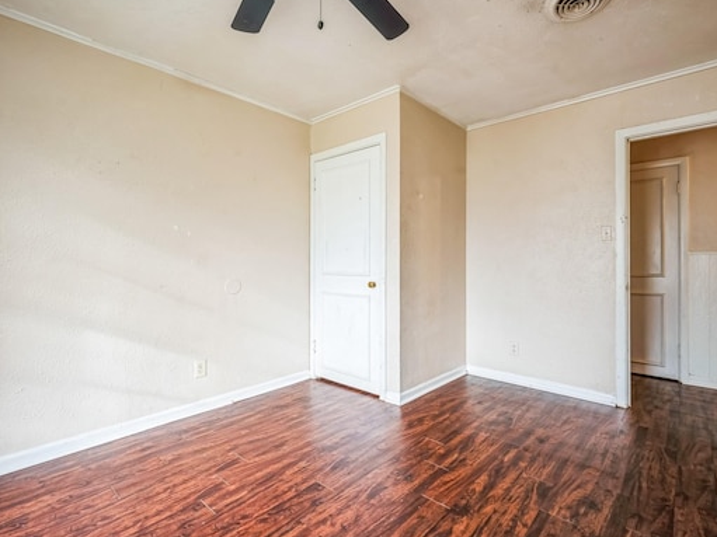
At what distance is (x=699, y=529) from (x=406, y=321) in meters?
1.92

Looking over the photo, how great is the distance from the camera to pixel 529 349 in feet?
10.2

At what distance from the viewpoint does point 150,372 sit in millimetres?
2613

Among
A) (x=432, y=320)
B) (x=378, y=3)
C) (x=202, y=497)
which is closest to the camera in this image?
(x=378, y=3)

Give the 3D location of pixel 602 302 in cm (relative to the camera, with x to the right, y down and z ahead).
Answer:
(191, 26, 272)

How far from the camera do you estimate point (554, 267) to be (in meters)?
2.97

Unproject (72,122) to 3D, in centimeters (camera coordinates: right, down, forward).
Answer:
(-164, -85, 232)

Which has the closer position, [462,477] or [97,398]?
[462,477]

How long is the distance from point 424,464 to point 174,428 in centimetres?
167

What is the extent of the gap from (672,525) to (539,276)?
76.0 inches

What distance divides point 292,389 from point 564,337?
2331 mm

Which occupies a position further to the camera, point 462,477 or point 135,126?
point 135,126

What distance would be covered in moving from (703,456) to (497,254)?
77.3 inches

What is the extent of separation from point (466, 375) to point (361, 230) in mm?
1723

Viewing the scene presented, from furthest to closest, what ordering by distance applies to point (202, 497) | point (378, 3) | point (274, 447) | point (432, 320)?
1. point (432, 320)
2. point (274, 447)
3. point (202, 497)
4. point (378, 3)

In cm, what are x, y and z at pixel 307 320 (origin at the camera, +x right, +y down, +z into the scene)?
(-45, 48, 353)

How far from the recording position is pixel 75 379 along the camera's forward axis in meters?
2.34

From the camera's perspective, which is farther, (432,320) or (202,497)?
(432,320)

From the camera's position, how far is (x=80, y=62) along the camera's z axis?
235cm

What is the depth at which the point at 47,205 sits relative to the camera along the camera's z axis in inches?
88.6

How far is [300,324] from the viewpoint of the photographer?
11.4 feet

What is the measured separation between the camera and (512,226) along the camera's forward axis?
323cm

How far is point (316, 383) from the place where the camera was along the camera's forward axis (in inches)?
134
